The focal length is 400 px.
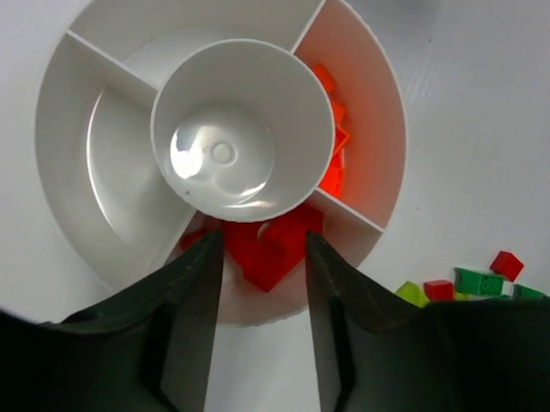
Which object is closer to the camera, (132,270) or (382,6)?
(132,270)

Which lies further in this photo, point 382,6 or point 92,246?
point 382,6

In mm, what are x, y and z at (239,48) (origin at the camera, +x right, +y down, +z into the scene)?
(-12, -54, 136)

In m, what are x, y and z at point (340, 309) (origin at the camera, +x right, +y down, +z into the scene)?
(0.013, 0.020, 0.078)

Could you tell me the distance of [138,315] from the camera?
74 mm

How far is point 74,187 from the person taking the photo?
0.179 metres

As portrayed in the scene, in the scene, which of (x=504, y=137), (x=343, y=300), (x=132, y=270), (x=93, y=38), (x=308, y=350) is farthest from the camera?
(x=504, y=137)

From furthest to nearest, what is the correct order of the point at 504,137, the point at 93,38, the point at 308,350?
the point at 504,137, the point at 308,350, the point at 93,38

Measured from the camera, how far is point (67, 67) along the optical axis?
151mm

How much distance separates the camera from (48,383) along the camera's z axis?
0.044 metres

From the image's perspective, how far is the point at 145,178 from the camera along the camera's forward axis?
8.57 inches

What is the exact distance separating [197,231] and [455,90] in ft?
0.675

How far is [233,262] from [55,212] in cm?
8.9

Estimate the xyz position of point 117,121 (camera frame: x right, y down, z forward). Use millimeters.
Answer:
(-81, -43, 206)

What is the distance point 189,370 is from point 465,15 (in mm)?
298

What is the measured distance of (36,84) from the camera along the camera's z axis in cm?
22.3

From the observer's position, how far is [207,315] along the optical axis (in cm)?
11.5

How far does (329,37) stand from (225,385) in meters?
0.209

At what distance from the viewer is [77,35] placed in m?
0.144

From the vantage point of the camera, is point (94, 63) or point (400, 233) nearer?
point (94, 63)

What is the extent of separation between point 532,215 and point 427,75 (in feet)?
0.436

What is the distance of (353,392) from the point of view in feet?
0.203

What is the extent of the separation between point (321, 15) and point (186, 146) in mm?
85
